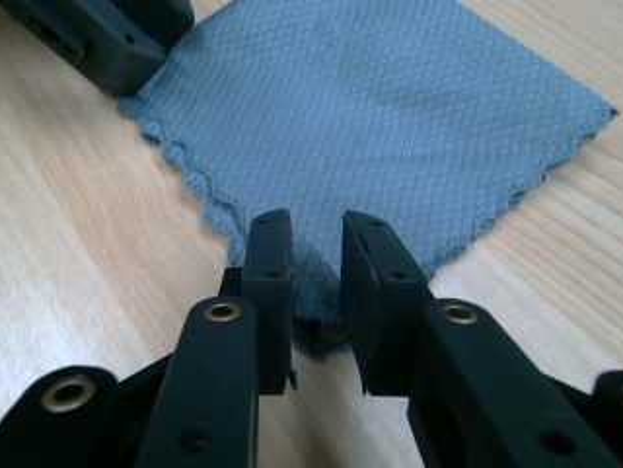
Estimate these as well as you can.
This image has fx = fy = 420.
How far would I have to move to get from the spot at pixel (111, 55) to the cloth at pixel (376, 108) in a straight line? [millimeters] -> It comes to 83 millimeters.
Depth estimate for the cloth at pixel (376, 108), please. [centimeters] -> The camera is 13.9 centimeters from the cloth at pixel (376, 108).
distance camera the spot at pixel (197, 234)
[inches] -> Somewhere near 4.6 inches.
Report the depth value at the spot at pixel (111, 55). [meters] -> The spot at pixel (111, 55) sits about 0.121 meters away.
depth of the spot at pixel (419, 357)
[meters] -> Its depth is about 0.071 meters.
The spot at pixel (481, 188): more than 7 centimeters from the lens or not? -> yep
